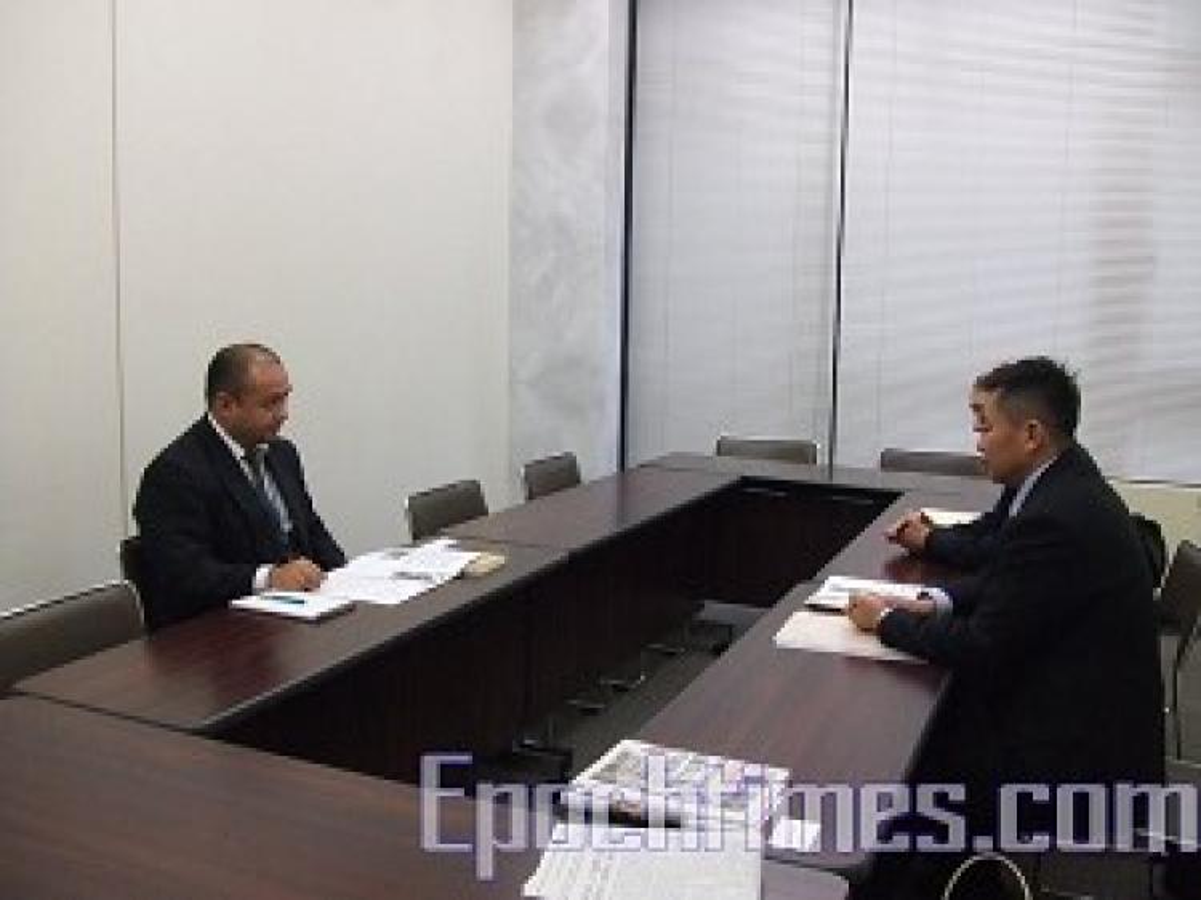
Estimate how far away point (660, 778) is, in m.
1.771
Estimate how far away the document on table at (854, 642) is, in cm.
253.5
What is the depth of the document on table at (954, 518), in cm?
380.3
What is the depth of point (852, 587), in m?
2.927
